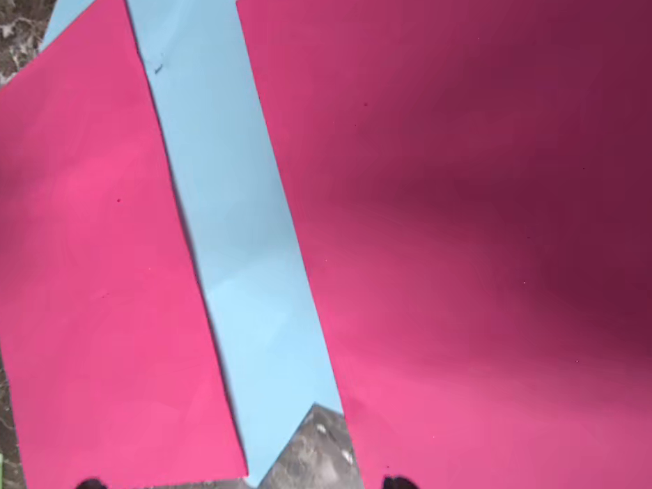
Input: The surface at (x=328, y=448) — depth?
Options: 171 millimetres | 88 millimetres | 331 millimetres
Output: 171 millimetres
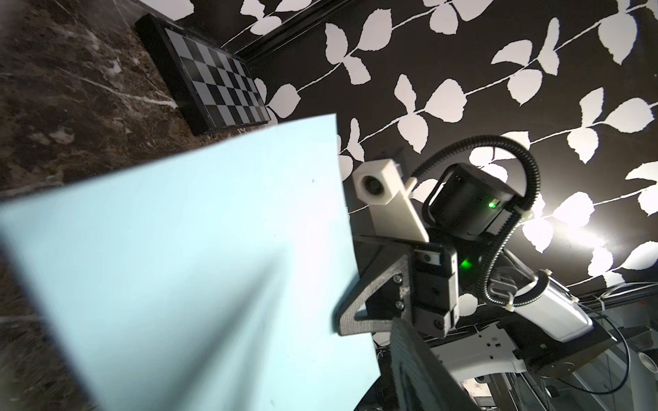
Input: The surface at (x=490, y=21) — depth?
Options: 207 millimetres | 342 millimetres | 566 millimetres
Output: 566 millimetres
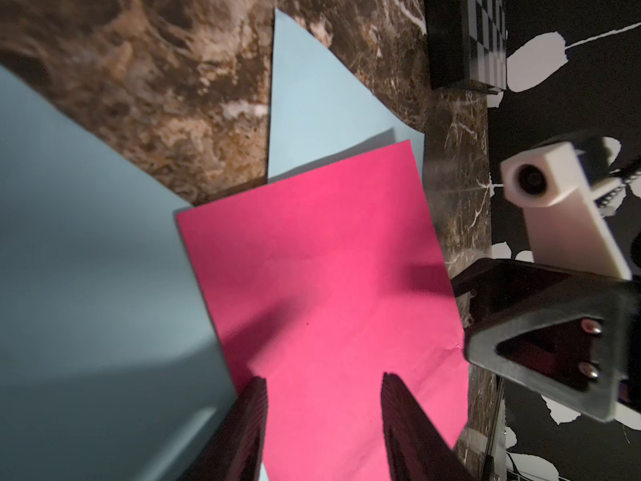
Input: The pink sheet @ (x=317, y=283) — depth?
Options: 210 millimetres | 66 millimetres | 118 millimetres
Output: 118 millimetres
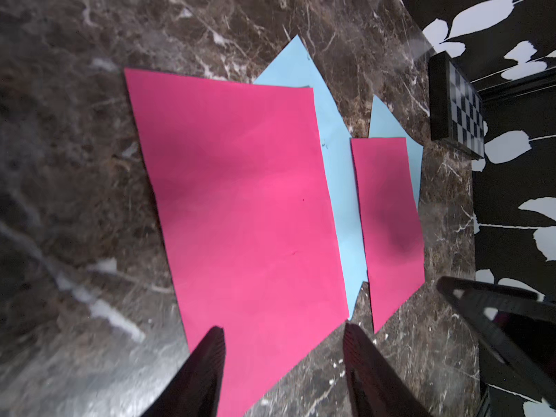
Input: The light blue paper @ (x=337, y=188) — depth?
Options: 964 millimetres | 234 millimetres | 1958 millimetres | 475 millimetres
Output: 234 millimetres
